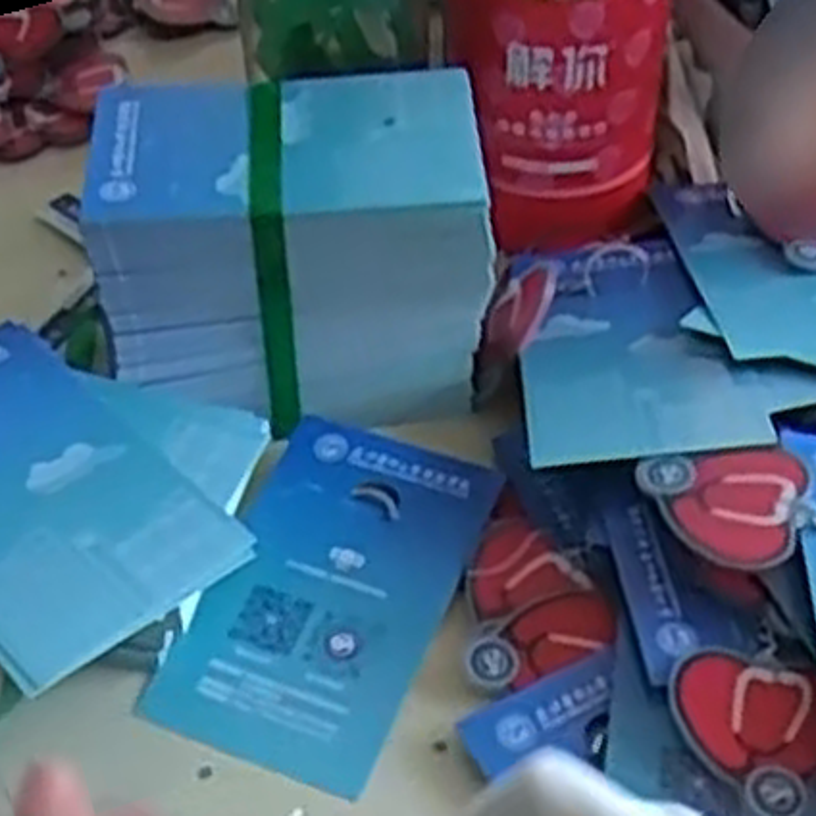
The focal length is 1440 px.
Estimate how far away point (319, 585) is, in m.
0.49
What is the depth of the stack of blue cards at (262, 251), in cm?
53.5
